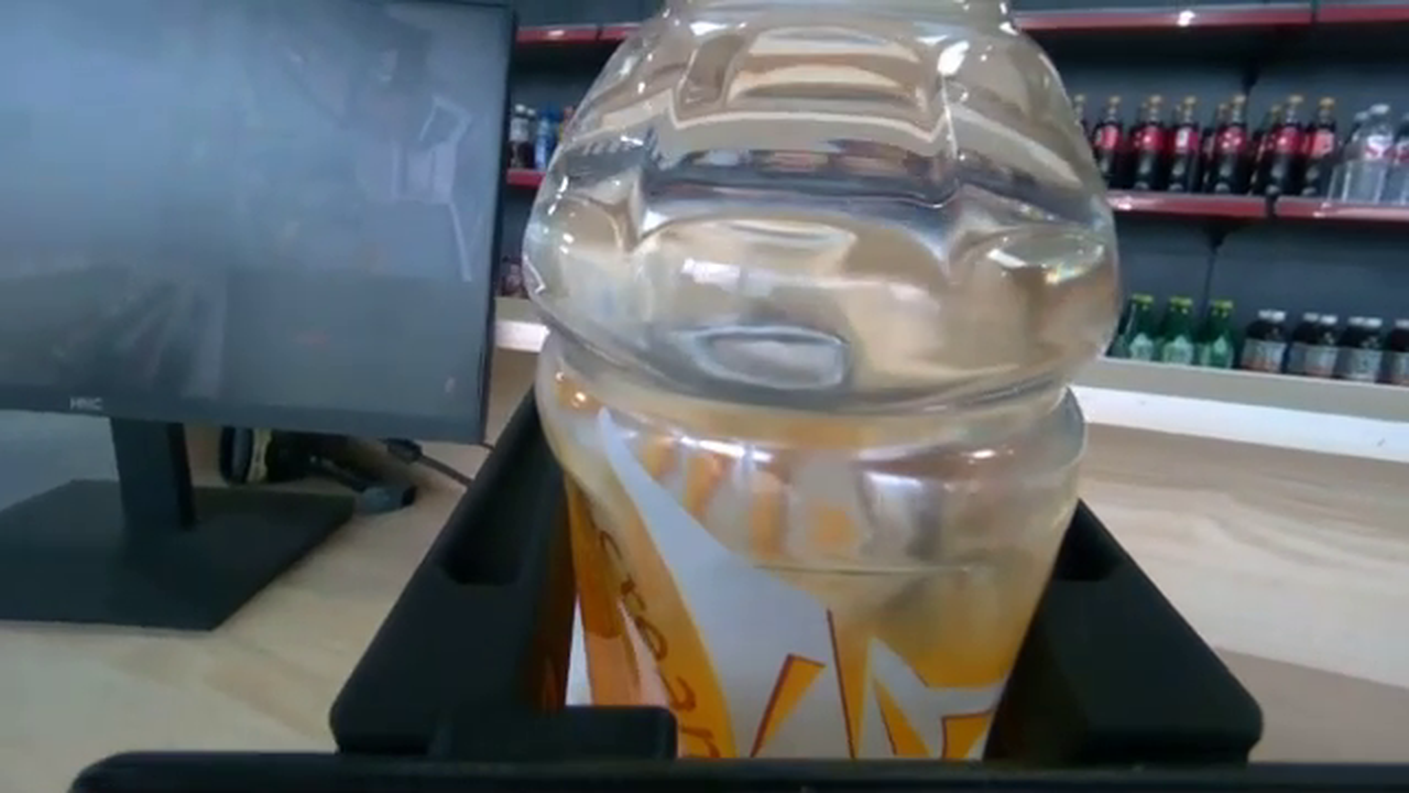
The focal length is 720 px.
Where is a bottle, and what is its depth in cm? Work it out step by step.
Position in the image: (1185, 144)
Edges: (1182, 190), (1188, 98)
Size in pixels = sqrt((1188 - 1182)**2 + (190 - 98)**2) = 92 px
True size ~ 19.7 cm
Depth = focal length * true size / size in pixels = 720 * 19.7 / 92 = 154.2 cm
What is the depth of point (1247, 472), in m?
0.43
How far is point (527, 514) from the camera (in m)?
0.09
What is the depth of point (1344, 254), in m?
1.57
